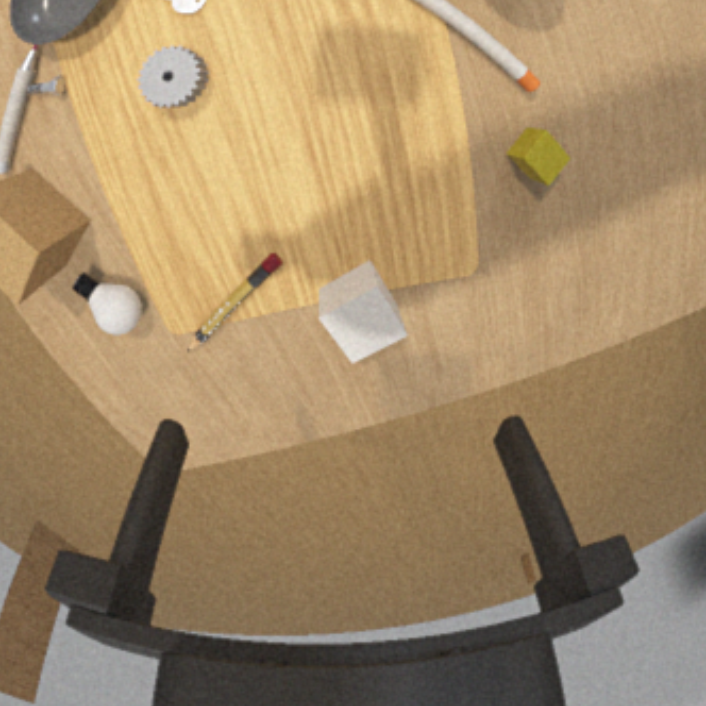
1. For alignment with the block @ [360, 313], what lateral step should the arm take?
Right: 0.6 in.
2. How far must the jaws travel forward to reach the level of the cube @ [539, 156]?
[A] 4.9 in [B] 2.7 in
[A]
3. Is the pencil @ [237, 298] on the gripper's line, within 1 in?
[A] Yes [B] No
[B]
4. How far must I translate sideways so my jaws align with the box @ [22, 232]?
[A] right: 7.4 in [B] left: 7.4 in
[B]
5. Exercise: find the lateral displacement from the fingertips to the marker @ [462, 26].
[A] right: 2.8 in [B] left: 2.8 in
[A]
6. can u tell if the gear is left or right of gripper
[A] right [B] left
[B]
